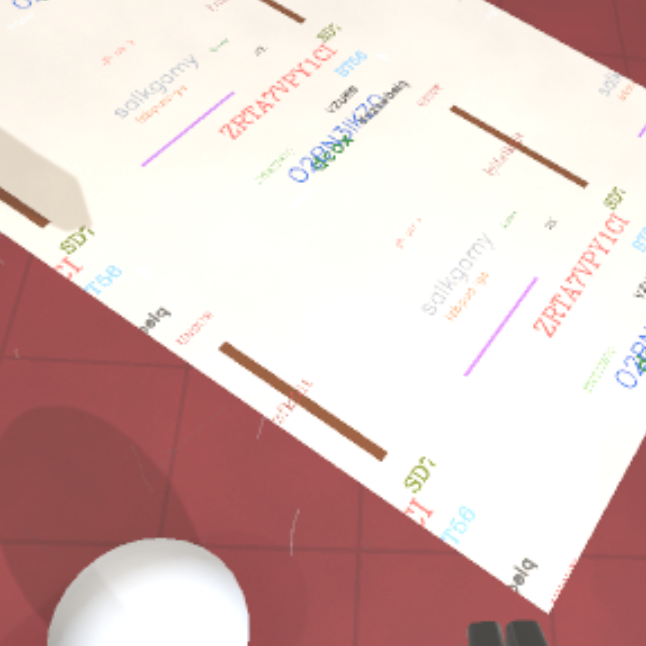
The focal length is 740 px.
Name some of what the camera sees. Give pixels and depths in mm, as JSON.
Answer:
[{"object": "ball", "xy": [147, 640], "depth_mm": 154}]

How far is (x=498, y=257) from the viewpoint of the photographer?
0.834ft

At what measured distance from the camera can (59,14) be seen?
1.011ft

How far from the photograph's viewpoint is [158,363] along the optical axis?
232 millimetres

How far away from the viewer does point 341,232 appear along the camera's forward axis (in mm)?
258

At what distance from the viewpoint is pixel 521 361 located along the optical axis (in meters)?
0.234

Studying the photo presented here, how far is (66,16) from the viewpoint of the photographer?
12.12 inches
